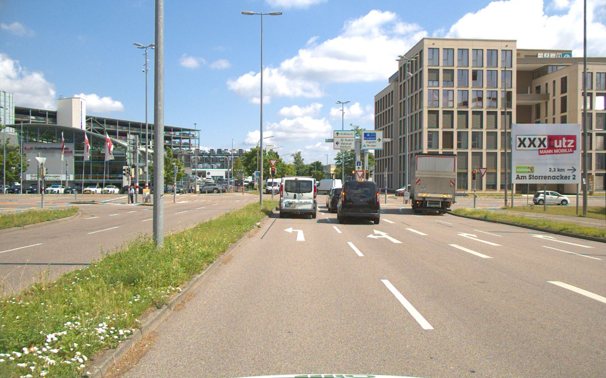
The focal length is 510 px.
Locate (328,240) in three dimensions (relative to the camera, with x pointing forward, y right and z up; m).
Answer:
(15.00, 0.60, -1.52)

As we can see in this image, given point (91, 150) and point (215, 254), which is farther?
point (91, 150)

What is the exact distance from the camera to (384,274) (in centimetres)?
908

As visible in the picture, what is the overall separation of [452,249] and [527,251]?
1.92 meters

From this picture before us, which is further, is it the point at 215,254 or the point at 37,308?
the point at 215,254

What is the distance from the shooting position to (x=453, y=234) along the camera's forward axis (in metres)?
18.2

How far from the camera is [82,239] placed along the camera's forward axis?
15.6 metres

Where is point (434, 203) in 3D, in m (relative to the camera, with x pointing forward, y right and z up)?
(34.74, 8.65, -1.16)

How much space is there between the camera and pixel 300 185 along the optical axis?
82.4 feet

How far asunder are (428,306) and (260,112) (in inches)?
1078

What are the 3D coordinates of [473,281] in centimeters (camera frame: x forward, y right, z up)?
(849, 276, -152)

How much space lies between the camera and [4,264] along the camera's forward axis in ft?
33.1

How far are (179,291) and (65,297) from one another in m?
1.33

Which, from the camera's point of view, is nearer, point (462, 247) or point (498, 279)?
point (498, 279)

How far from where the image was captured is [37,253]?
469 inches

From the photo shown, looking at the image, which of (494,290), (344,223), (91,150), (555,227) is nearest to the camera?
(494,290)

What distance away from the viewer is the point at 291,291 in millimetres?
7506

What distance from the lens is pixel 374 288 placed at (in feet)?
25.3

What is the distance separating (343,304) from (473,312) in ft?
5.36

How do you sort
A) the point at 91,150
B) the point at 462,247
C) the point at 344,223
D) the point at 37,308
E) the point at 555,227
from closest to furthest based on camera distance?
1. the point at 37,308
2. the point at 462,247
3. the point at 555,227
4. the point at 344,223
5. the point at 91,150

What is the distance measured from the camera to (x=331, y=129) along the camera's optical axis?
159 ft

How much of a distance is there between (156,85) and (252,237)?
715 cm

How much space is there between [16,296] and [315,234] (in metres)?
11.4
